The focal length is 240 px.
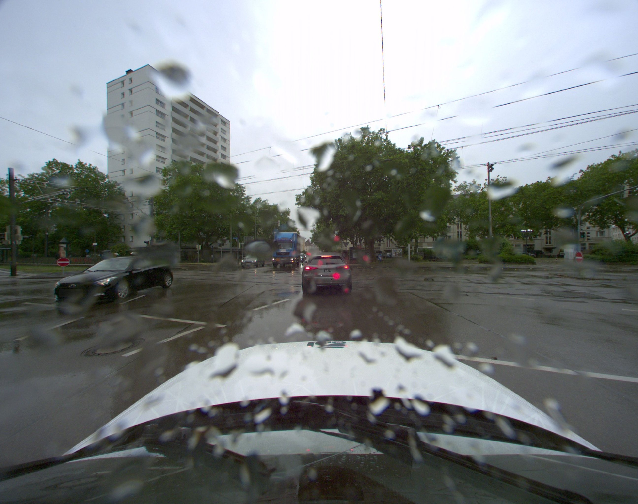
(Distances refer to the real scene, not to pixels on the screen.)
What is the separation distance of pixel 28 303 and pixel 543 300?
26.4m

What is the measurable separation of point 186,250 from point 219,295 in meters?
63.3

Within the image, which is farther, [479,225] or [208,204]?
[479,225]

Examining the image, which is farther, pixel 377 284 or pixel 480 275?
pixel 480 275

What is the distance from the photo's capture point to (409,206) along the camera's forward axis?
112ft

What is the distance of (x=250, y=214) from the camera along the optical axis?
55204 mm

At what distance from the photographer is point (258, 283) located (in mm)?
11601

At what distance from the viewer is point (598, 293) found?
739cm

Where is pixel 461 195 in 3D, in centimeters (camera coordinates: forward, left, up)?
(5891, -3405, 1354)

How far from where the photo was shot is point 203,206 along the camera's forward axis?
45368 mm

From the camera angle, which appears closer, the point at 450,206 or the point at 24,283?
the point at 24,283

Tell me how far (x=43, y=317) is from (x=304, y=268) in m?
19.7

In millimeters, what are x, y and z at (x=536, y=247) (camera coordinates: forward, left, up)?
(67227, -60057, 960)

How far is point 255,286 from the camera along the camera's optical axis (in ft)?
33.1

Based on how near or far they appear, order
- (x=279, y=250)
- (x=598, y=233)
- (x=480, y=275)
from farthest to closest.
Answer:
(x=598, y=233) > (x=279, y=250) > (x=480, y=275)

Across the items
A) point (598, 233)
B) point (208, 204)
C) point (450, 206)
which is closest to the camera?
point (208, 204)

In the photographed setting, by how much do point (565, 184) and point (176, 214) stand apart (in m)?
74.7

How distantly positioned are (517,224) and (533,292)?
5506 cm

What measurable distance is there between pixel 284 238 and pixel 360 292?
19.9m

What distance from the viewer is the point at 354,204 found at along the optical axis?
28851mm

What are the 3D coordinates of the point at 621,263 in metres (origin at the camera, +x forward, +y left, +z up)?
(22.82, -28.51, -1.20)

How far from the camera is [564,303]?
20.8ft

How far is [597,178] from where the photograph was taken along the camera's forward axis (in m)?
43.4
